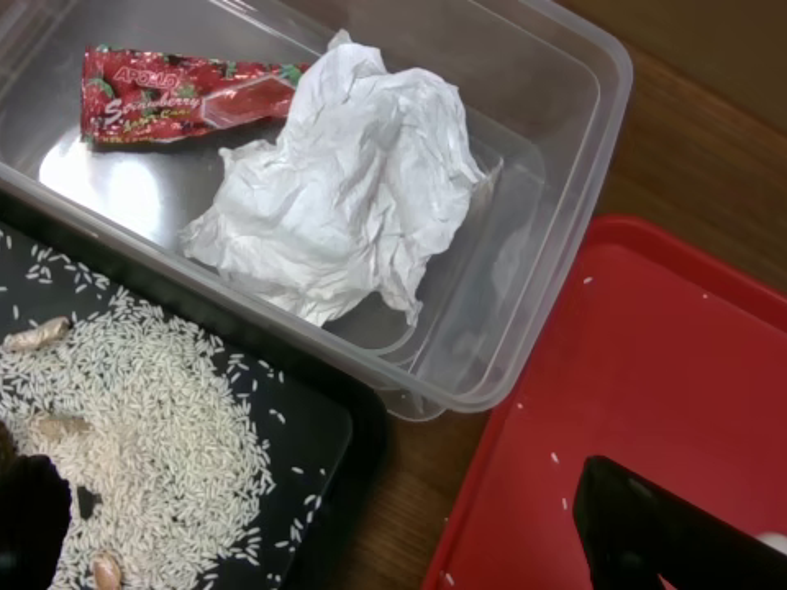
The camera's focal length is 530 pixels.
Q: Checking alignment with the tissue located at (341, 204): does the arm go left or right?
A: Right!
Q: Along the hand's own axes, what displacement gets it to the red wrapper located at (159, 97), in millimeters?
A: Using the gripper's own axes, the move from the fingertips to the red wrapper located at (159, 97) is 92 millimeters left, 41 millimeters up and 249 millimeters forward.
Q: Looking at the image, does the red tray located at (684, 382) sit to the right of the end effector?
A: Yes
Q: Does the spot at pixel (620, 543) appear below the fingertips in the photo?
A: Yes.
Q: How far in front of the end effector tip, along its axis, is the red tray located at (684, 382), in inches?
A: The red tray located at (684, 382) is 7.6 inches ahead.
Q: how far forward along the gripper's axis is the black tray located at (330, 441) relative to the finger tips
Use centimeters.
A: Approx. 15.2 centimeters.
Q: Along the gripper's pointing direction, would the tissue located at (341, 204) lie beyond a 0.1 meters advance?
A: Yes
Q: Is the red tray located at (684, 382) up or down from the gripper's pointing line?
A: To aim directly at the red tray located at (684, 382), the end effector must shift, in its own frame, down.
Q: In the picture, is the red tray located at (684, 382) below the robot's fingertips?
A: No.
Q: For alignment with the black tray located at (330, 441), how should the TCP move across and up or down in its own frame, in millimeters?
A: The alignment correction needed for the black tray located at (330, 441) in the gripper frame is 5 millimeters right and 124 millimeters down.
